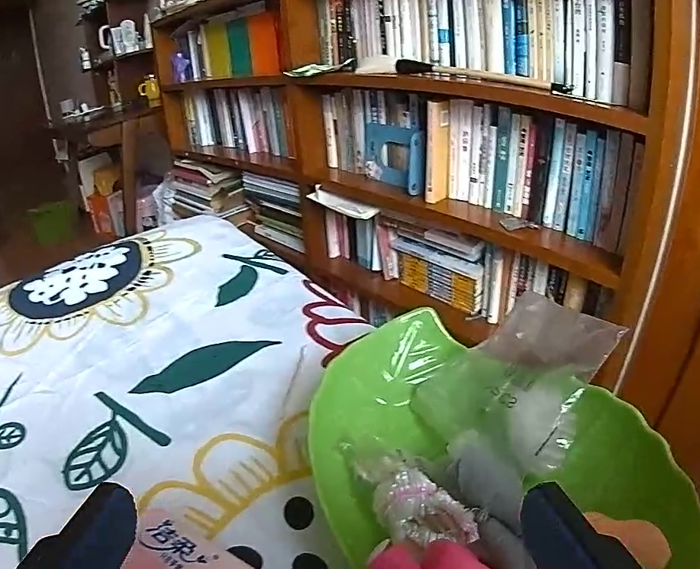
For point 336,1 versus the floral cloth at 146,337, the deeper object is point 336,1.
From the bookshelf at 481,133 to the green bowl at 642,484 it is 29.5 inches.
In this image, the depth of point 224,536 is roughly 8.2 inches.
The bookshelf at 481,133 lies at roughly 32.7 inches from the camera.
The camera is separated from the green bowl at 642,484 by 7.7 inches.
